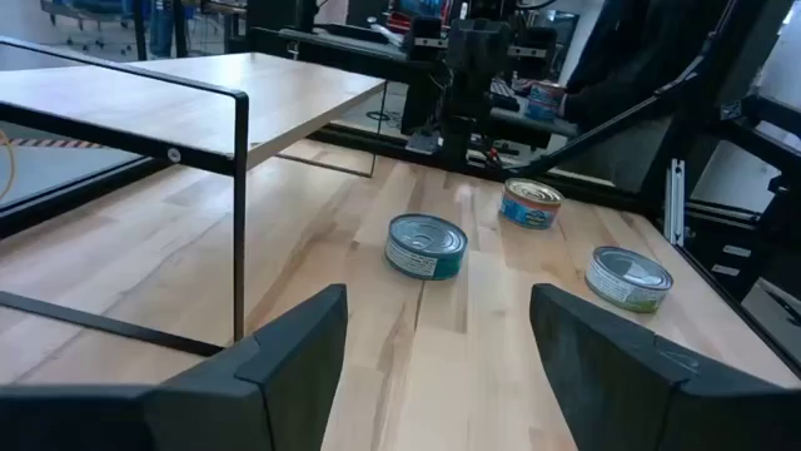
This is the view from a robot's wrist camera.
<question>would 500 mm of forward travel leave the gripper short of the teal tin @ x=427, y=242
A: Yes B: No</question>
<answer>B</answer>
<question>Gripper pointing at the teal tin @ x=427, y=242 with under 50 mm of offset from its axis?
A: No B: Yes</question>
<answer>A</answer>
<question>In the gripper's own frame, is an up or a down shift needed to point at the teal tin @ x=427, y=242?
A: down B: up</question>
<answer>A</answer>
